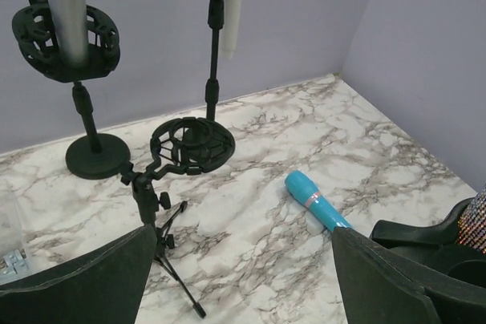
Input: If the microphone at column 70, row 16 and the glitter mic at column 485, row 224 swapped places, which way would the glitter mic have to move across the image, right or left?
Options: right | left
Output: left
Input: Sweeping the microphone farther from the glitter mic: fingers go on which side of the microphone, right or left, in the camera view?
Options: right | left
Output: right
Input: If a background remover erased everything farther away than the nearer of the glitter mic and the microphone, would the glitter mic survive?
Options: yes | no
Output: yes
Input: Scanning this photo from bottom to top, which do you reach first, the microphone or the glitter mic?
Options: the microphone | the glitter mic
Output: the glitter mic
Input: If I tell someone to run a cable straight from the camera to one object, which needs more cable, the glitter mic or the microphone?
Options: the microphone | the glitter mic
Output: the microphone
